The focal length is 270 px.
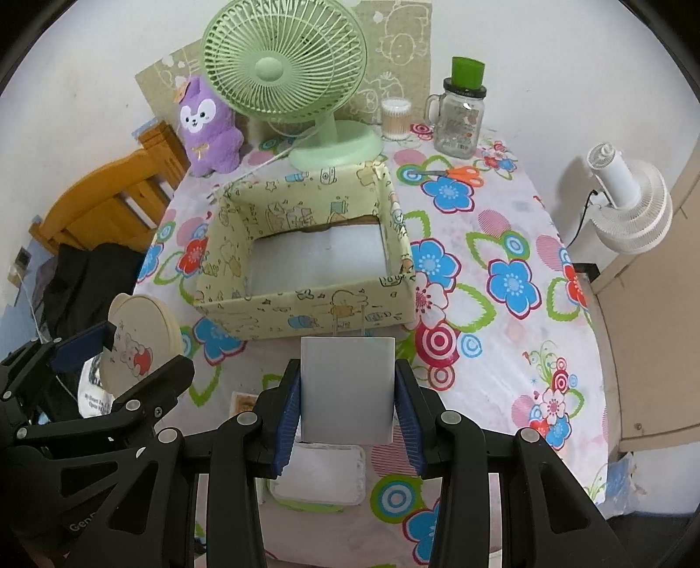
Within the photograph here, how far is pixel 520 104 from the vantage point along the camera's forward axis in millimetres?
391

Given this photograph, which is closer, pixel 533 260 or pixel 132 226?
pixel 533 260

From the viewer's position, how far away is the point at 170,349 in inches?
4.72

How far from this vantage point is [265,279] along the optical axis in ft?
1.087

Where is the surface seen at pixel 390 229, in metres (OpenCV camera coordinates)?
(0.041, -0.069, 0.259)

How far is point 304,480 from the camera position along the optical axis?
19.9 centimetres

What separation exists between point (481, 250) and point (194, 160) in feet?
1.791

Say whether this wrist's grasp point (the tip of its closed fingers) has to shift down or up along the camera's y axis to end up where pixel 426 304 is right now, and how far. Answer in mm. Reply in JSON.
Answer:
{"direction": "up", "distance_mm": 30}

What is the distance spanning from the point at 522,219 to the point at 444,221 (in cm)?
13.7

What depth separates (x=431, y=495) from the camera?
20.9 cm

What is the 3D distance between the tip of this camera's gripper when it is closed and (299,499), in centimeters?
16.3

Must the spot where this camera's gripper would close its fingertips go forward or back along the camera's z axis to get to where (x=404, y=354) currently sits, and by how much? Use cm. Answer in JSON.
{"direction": "forward", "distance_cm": 14.9}

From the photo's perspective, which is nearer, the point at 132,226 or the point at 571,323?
the point at 571,323

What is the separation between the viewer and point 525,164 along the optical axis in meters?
0.542

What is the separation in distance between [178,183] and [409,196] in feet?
1.832

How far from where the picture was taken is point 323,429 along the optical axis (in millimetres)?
102

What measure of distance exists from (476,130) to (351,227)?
0.922ft

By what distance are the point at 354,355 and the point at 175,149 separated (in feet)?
2.123

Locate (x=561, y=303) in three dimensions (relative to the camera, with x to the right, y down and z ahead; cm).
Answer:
(28.3, 0.6, 27.6)

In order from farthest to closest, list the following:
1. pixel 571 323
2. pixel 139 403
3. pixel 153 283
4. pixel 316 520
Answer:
pixel 153 283 → pixel 571 323 → pixel 316 520 → pixel 139 403

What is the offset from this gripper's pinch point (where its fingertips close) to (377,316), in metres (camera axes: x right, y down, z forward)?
(0.026, -0.021, 0.120)

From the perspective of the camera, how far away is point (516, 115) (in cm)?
42.0

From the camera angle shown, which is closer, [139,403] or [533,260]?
[139,403]

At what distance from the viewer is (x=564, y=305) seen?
10.81 inches

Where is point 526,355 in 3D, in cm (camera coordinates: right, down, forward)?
(20.6, 6.5, 25.8)

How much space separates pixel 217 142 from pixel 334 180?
313 mm

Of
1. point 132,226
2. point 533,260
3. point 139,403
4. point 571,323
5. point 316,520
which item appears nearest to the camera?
point 139,403
